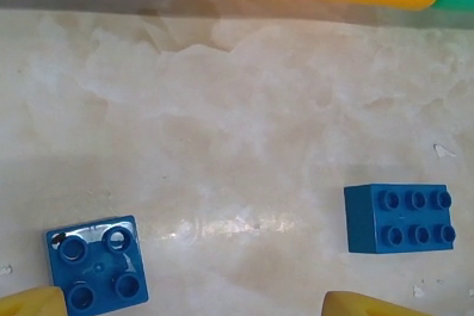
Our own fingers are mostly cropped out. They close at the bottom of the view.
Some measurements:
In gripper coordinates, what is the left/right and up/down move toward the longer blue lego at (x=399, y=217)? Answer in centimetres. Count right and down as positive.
[9.5, 5.4]
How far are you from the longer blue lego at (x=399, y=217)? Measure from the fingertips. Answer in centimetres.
15.5
